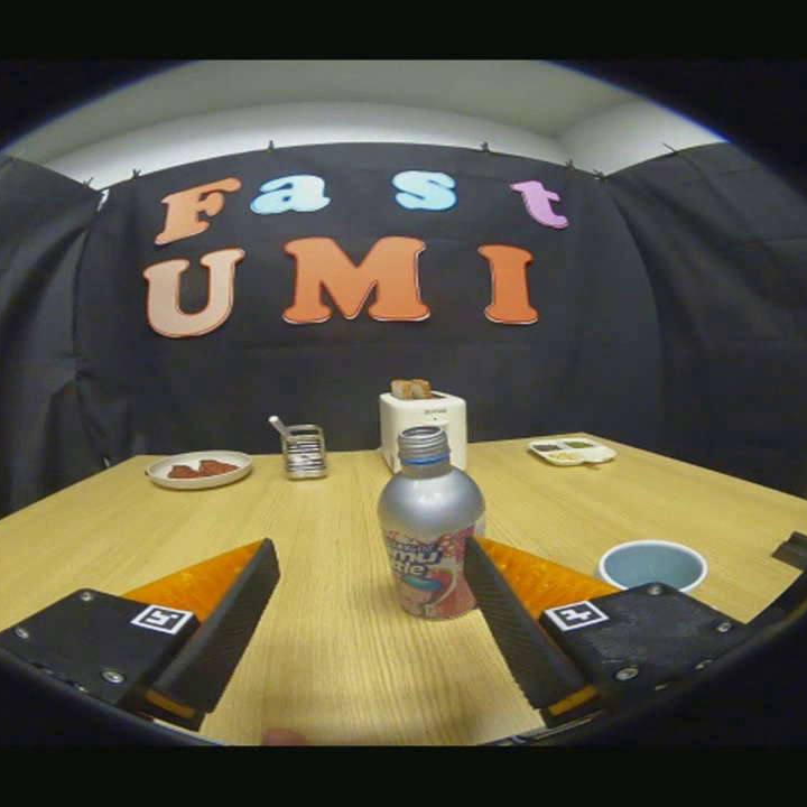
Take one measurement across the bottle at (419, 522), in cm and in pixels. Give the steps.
Physical size ~ 6.1 cm
Endpoints: (380, 522), (478, 522)
Size in pixels = 478 - 380 = 98 px
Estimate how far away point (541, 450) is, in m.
0.68
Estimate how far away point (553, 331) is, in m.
0.82
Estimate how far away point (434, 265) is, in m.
0.80
